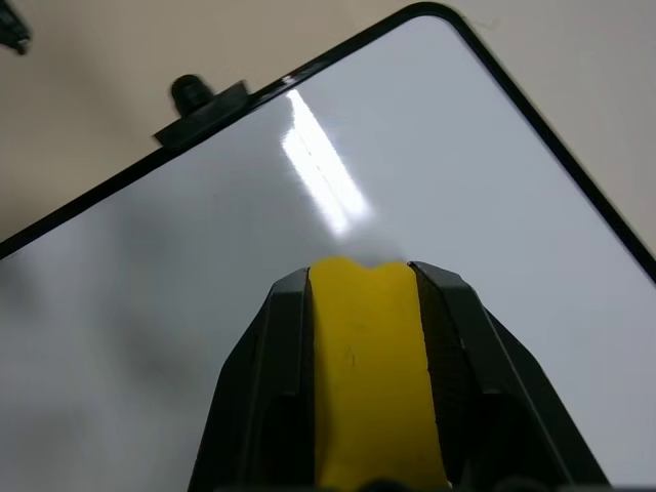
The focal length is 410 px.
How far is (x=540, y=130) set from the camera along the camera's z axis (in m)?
0.113

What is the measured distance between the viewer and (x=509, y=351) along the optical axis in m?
0.068

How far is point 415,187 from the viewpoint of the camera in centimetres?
11.5

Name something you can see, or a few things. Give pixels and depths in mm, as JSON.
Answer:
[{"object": "yellow eraser", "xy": [371, 369], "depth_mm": 82}]

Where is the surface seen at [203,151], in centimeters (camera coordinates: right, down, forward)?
(-3.4, -2.7, 11.6)

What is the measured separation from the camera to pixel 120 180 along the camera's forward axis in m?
0.114

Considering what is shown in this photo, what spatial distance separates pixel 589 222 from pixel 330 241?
0.235 ft

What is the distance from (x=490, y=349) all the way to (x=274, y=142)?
80 mm

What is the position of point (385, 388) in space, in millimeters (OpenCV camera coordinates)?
(13, 28, 80)

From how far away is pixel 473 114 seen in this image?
0.116 m

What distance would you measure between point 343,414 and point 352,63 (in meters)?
0.095

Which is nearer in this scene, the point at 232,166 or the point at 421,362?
the point at 421,362

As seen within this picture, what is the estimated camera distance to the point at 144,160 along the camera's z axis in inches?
4.54

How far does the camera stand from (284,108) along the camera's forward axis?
0.118m

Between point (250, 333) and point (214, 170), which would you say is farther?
point (214, 170)

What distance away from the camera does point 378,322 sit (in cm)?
8.7

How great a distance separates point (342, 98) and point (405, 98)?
18mm

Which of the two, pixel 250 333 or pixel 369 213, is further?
pixel 369 213
